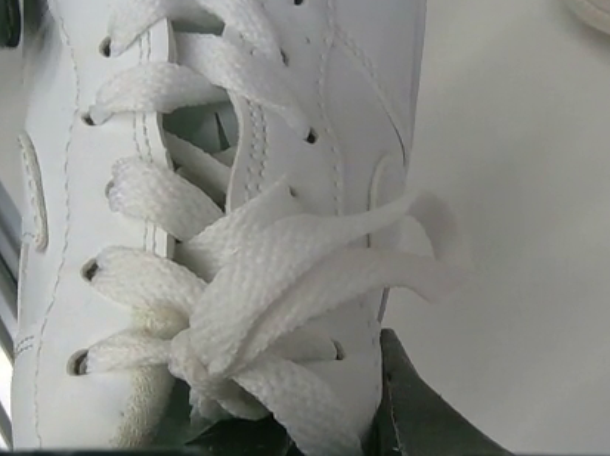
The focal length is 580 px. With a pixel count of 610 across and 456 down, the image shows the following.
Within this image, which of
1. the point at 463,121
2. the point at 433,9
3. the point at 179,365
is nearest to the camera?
the point at 179,365

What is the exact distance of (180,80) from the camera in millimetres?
104

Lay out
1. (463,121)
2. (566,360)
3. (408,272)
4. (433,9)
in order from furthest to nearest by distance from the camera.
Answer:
1. (433,9)
2. (463,121)
3. (566,360)
4. (408,272)

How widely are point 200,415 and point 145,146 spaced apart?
46 millimetres

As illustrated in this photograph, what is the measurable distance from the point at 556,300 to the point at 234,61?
12.11 inches

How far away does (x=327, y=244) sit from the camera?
92mm

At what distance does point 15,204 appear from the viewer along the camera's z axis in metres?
0.47

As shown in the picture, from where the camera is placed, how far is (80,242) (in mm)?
102

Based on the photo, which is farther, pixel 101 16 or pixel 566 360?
pixel 566 360

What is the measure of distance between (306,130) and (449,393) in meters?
0.28

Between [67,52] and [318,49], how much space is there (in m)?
0.05

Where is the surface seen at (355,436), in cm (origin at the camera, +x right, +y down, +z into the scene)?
(0.8, 3.1, 8.5)

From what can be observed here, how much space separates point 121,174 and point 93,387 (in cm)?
3.4

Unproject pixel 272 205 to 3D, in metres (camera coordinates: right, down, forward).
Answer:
(-0.005, -0.004, 0.099)

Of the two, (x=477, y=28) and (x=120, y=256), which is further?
(x=477, y=28)

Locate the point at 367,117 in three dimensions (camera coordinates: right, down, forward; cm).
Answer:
(1.3, -2.3, 12.3)

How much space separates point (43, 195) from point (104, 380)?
41 millimetres

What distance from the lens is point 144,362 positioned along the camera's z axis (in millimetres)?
88

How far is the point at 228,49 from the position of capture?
0.11 metres

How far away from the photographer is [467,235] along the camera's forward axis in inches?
14.80

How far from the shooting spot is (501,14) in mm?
413

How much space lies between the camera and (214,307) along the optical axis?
83mm
